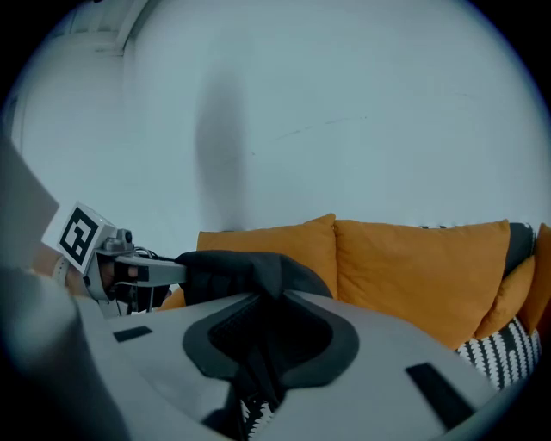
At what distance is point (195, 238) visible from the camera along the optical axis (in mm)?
805

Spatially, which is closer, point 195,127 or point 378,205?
point 378,205

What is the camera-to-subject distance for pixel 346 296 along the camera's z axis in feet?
0.818

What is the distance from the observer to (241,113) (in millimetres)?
332

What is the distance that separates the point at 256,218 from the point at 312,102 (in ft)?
1.358

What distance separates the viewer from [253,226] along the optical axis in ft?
1.726

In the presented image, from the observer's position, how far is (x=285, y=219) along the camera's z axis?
44.5 cm

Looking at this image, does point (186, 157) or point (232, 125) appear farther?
point (186, 157)

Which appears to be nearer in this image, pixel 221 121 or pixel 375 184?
pixel 375 184

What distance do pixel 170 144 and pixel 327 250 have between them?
83.9 centimetres

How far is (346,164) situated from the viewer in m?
0.291

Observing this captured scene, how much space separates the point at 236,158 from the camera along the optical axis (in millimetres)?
416

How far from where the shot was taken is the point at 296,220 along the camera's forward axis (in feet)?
1.410

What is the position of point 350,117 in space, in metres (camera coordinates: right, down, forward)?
(0.177, -0.247, 0.235)

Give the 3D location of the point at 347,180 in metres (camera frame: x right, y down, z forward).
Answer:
(0.186, -0.107, 0.307)

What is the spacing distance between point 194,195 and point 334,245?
66.9cm

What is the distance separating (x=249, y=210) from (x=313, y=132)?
13.62 inches

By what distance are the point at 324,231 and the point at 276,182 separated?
0.704 ft

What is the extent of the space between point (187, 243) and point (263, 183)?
0.880 meters

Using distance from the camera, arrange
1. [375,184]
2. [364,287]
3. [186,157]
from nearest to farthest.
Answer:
[364,287]
[375,184]
[186,157]

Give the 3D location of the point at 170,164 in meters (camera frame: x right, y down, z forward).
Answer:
(-0.575, -0.314, 0.562)

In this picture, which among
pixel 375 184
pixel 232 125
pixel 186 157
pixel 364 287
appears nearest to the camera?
pixel 364 287

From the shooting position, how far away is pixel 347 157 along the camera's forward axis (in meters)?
0.282
